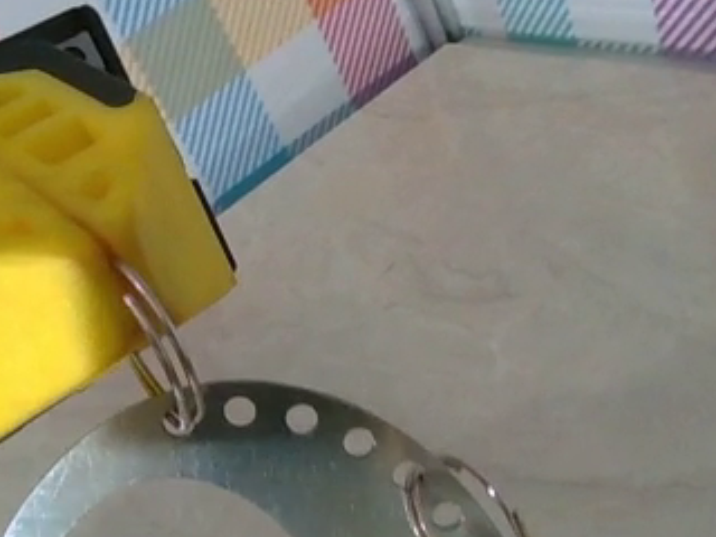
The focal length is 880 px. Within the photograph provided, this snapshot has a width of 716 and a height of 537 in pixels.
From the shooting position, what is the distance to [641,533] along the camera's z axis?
0.393 metres

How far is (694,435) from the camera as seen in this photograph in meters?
0.422

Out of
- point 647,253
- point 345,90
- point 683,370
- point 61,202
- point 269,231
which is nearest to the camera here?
point 61,202

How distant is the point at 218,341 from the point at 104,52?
1.494ft

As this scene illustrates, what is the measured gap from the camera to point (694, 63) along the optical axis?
2.252 ft

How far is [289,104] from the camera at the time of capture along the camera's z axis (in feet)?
2.828

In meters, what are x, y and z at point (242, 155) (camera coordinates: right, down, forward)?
(-0.113, -0.109, 0.847)

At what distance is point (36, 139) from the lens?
12.3cm

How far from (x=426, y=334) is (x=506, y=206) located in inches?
4.94

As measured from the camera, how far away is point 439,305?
56.5cm

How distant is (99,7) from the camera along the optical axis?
727mm

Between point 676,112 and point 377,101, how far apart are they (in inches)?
11.36

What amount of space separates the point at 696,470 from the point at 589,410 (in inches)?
2.46

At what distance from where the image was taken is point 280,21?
2.727ft

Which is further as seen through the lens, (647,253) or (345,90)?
(345,90)

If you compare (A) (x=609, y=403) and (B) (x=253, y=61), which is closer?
(A) (x=609, y=403)

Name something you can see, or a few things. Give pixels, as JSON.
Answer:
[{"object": "keyring", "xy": [321, 479]}]

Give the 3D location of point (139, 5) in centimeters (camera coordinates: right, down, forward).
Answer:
(-18.9, -22.7, 74.7)
